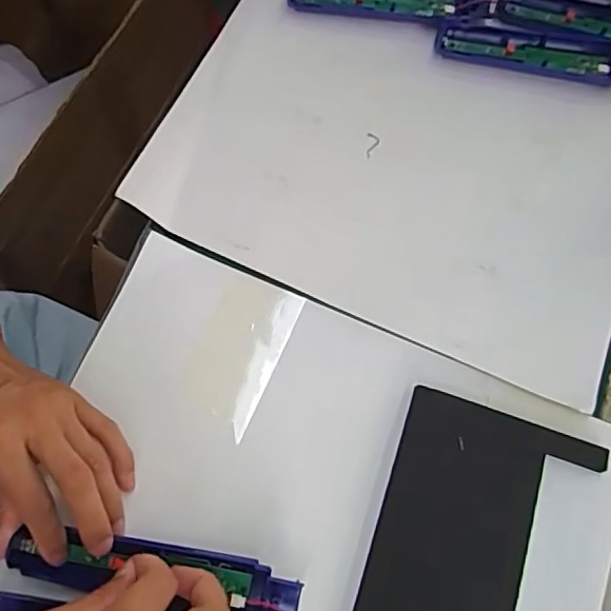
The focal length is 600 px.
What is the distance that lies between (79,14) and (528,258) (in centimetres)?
101.0

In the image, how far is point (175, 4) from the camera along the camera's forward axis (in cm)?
91.8

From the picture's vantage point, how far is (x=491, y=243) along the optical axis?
0.47 metres

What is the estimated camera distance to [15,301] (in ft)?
1.83

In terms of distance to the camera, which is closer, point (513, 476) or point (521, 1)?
point (513, 476)

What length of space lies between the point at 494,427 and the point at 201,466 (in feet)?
0.65

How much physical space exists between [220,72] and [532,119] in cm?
25.5

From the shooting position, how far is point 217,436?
0.39 m

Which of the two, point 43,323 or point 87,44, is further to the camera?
point 87,44

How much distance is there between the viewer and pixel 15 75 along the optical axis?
38.61 inches

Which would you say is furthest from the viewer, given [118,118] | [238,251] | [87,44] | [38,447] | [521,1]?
[87,44]

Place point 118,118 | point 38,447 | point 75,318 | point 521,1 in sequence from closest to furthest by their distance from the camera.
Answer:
1. point 38,447
2. point 521,1
3. point 75,318
4. point 118,118

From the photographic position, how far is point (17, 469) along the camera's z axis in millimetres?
312

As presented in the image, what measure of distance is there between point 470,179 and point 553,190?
0.210 feet

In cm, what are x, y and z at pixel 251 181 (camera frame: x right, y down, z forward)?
(-4.3, -9.4, 46.1)

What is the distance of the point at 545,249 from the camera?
0.46 meters

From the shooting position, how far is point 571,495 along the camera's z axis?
0.41 m

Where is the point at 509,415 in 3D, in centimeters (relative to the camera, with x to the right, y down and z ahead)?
(13.7, 7.6, 41.7)

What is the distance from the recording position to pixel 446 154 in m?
0.49

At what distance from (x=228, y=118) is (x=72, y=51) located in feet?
2.83

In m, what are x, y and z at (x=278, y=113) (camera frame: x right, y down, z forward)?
(-0.023, -0.156, 0.493)

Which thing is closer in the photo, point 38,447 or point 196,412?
point 38,447
